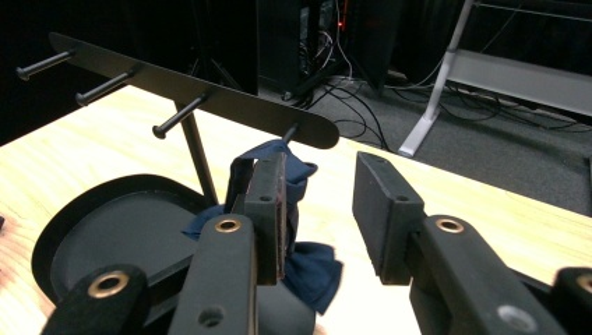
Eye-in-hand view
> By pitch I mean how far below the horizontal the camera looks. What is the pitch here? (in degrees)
42
